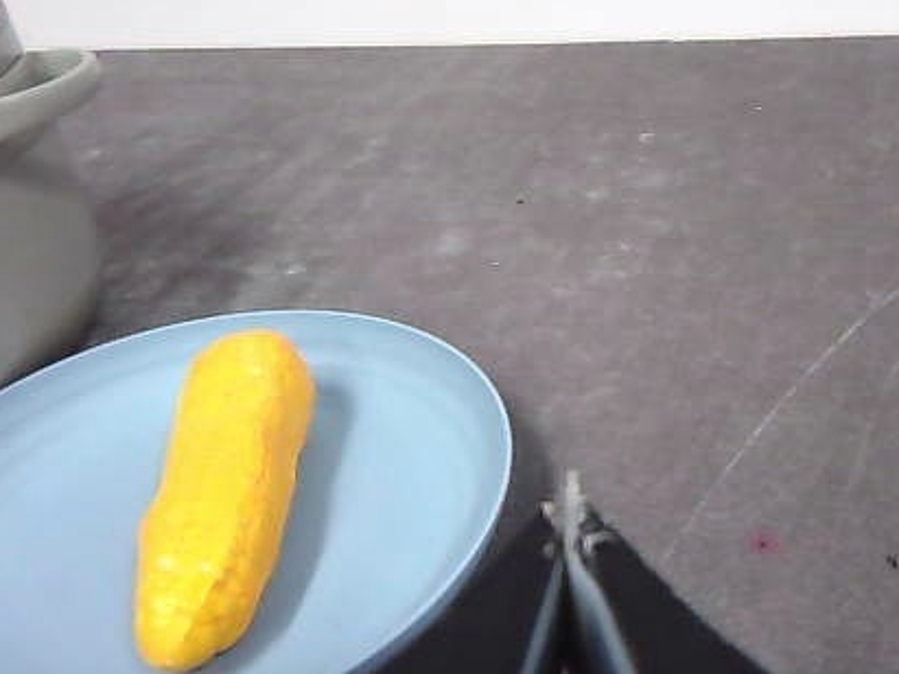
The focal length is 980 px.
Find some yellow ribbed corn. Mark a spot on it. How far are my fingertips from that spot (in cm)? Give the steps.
Where the fingertips would meet: pixel (568, 531), depth ~ 13.4 cm
Yellow ribbed corn: pixel (217, 513), depth ~ 27.4 cm
Forward = object depth - fingertip depth = 27.4 - 13.4 = 14.0 cm
Right of the fingertips ~ -9.7 cm
Down from the fingertips ~ 2.2 cm
Distance = sqrt(forward**2 + right**2 + down**2) = sqrt(14.0**2 + (-9.7)**2 + 2.2**2) = 17.2 cm
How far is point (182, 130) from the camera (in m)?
0.648
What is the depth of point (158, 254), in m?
0.493
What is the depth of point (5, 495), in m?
0.328
